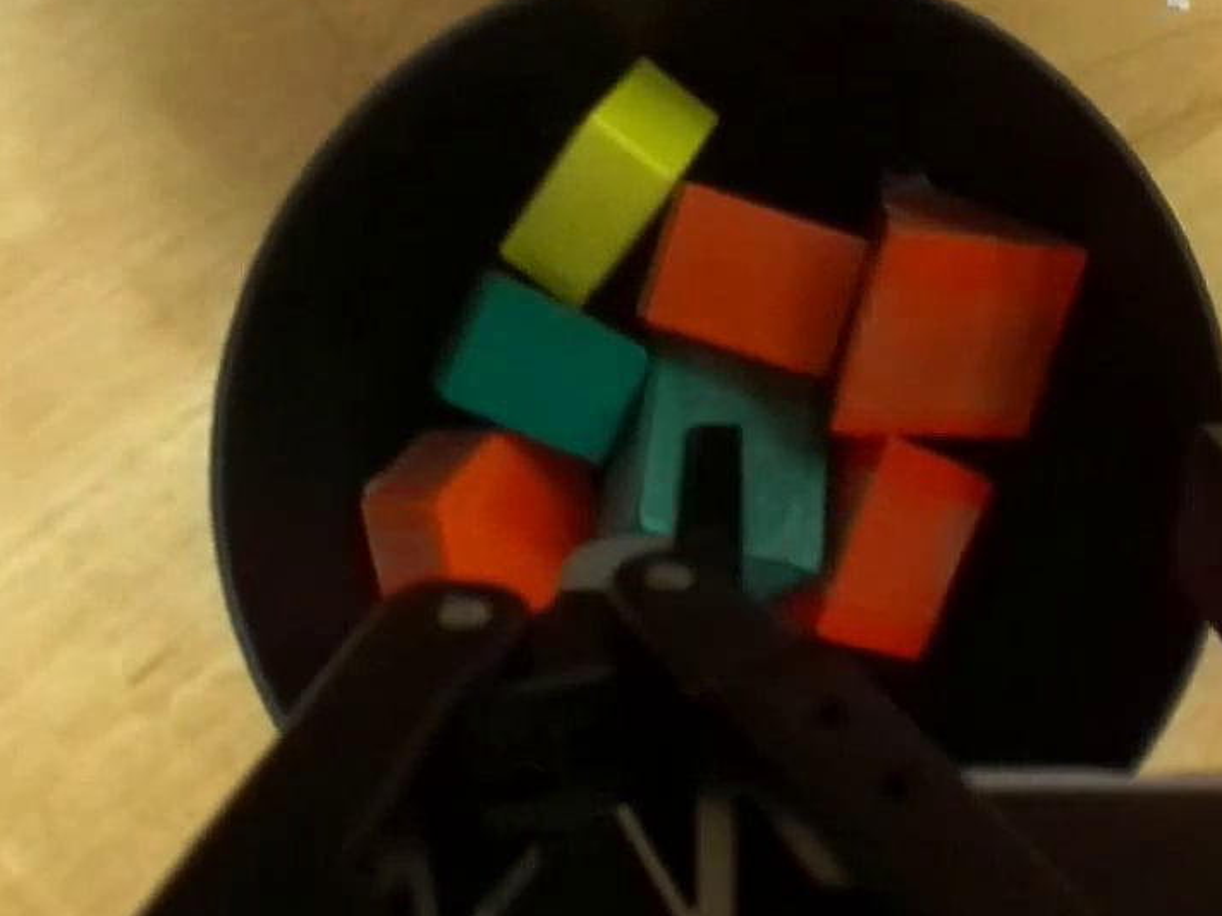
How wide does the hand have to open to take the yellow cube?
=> 20 millimeters
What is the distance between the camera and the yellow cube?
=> 222 millimeters
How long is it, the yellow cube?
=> 44 millimeters
